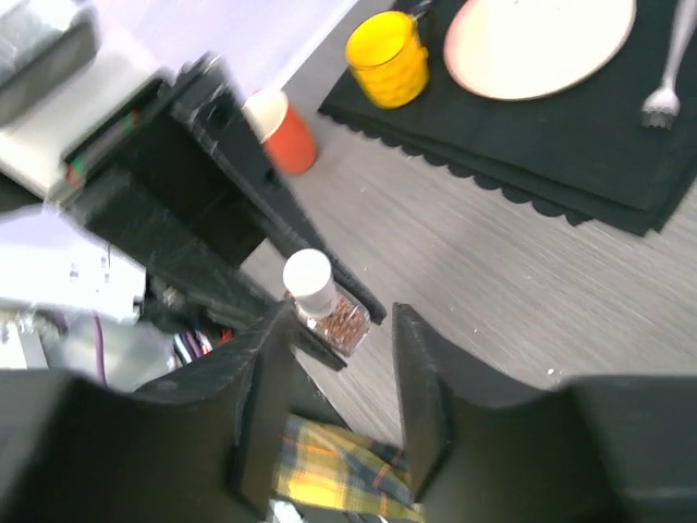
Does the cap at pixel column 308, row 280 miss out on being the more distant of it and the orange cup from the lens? yes
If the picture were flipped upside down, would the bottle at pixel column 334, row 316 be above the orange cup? yes
